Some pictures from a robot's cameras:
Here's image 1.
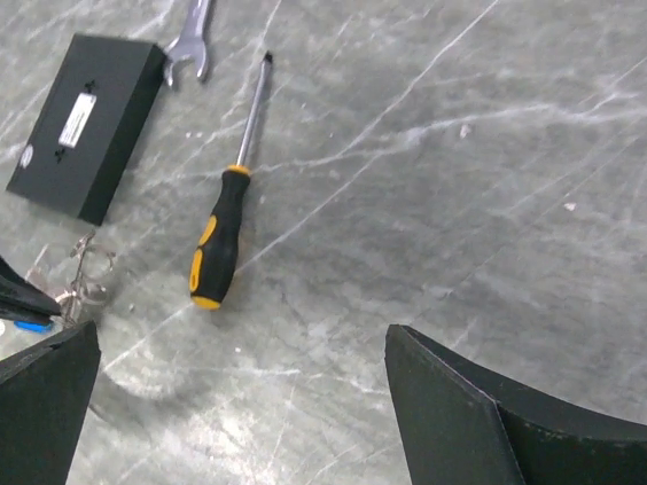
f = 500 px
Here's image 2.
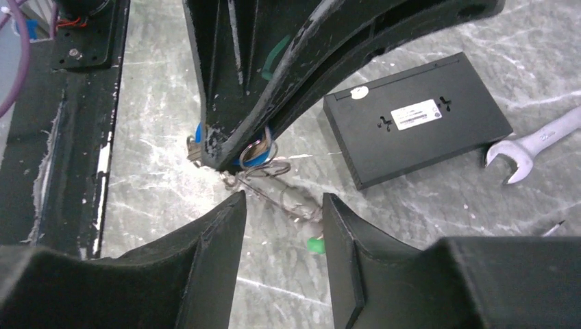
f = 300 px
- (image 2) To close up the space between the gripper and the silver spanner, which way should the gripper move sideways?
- Right
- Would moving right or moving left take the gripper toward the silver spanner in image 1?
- Left
